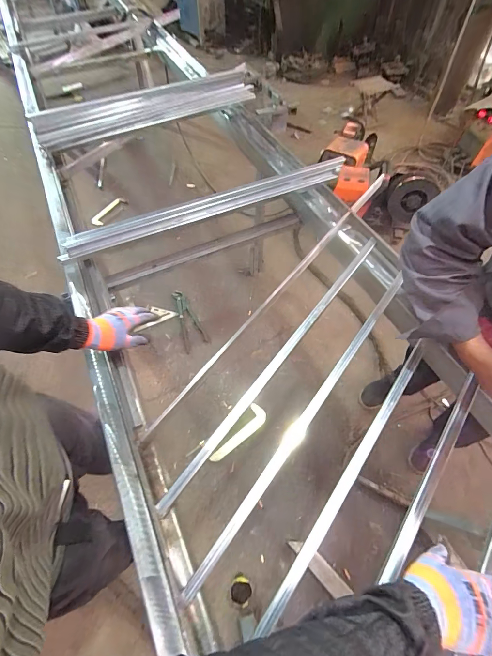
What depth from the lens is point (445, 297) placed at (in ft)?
2.001

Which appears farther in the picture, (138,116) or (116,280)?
(138,116)

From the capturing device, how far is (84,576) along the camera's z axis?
61.4 centimetres

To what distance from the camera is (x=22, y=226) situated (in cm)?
235.1

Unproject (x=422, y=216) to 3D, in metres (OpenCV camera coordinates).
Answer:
(0.324, -0.204, 0.621)

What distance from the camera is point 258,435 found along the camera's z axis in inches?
54.55

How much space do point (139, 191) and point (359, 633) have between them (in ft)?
8.342

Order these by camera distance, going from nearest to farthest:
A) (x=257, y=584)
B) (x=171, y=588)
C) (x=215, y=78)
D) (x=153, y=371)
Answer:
(x=171, y=588), (x=257, y=584), (x=215, y=78), (x=153, y=371)

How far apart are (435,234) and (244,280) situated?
124.6cm

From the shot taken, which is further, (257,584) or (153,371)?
(153,371)

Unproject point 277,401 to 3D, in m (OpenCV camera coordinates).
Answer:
(0.135, 0.321, 1.448)

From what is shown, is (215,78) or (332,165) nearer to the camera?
(332,165)

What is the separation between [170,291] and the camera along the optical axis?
68.31 inches

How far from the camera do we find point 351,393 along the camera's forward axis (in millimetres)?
1467

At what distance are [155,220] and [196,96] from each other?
0.590m

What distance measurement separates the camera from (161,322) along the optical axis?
64.75 inches

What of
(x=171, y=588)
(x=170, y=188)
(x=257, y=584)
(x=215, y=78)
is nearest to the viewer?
(x=171, y=588)

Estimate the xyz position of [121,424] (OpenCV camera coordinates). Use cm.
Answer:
(-24.7, 19.1, 64.8)

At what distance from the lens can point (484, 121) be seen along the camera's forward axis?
208.9 centimetres

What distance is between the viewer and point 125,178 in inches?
91.77

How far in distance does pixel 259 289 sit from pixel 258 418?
2.213 feet

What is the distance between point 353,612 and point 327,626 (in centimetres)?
4.0

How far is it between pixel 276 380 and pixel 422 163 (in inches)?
78.33
